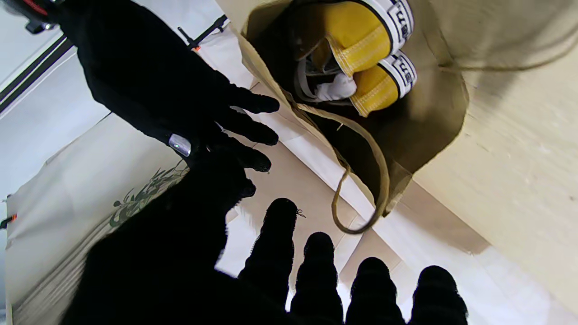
- Please report the distance between the lens and the bag at (429, 112).
- 25.9 centimetres
- Please report the distance between the lens and the point at (519, 123).
- 18.4 centimetres
- Please report the distance between the lens and the point at (548, 175).
- 19.5 centimetres
- Please report the distance between the lens and the point at (512, 255).
- 34.8 centimetres
